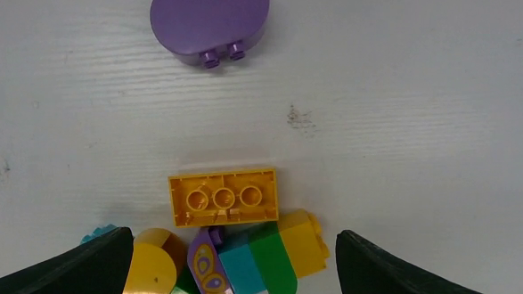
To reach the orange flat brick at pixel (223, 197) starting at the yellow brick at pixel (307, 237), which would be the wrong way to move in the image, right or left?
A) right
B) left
A
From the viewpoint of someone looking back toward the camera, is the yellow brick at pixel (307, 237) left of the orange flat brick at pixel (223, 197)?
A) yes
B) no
A
